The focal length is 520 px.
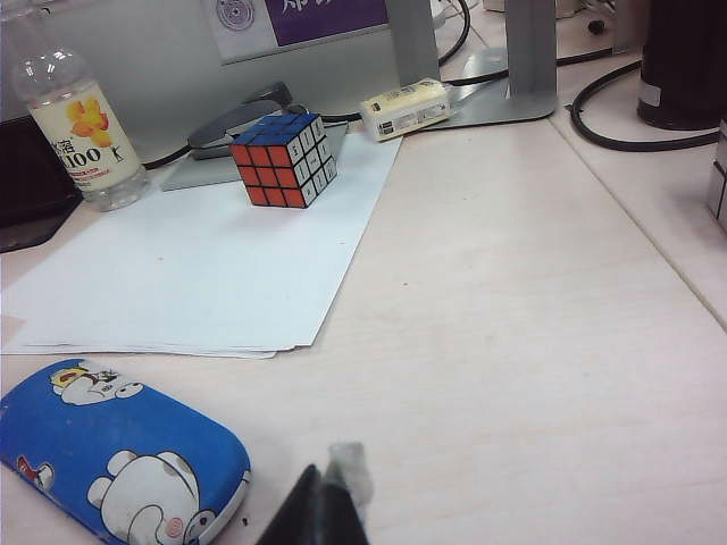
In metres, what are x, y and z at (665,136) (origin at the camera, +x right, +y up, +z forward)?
(0.228, 0.104, 0.401)

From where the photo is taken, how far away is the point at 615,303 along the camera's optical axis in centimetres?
27.6

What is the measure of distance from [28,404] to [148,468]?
0.100 meters

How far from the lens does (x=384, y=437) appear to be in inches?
9.47

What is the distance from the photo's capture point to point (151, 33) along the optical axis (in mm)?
519

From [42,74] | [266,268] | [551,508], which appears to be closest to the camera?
[551,508]

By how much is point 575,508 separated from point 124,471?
0.186 m

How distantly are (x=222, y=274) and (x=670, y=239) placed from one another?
29.7 centimetres

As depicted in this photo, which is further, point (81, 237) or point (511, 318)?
point (81, 237)

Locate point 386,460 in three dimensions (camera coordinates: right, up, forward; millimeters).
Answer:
(7, -85, 231)

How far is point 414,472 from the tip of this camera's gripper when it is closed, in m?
0.140

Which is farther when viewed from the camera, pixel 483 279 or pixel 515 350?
pixel 483 279

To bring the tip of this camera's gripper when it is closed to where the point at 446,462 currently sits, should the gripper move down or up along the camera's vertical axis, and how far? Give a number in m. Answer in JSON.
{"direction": "down", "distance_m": 0.046}

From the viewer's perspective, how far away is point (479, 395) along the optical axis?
0.248m

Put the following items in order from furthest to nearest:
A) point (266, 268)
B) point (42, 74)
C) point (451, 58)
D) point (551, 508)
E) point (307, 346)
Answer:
point (451, 58) > point (42, 74) > point (266, 268) > point (307, 346) > point (551, 508)

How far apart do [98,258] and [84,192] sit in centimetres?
10.7

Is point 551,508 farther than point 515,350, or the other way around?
point 515,350

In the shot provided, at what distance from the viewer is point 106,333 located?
352 millimetres

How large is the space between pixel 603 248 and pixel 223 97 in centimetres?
42.6

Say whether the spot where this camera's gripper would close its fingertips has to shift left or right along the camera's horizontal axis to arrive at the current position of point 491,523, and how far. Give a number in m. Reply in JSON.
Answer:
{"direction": "right", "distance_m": 0.056}

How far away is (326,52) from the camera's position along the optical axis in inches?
20.82

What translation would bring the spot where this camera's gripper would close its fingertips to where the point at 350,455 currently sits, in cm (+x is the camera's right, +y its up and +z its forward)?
(0.0, -4.7, 14.1)

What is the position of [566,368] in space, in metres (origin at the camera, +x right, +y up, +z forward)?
(0.094, -0.047, 0.249)

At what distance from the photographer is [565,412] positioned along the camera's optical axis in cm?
23.1

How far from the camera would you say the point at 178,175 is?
1.785 ft

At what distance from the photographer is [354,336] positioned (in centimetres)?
29.8

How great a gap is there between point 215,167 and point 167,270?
0.175 meters
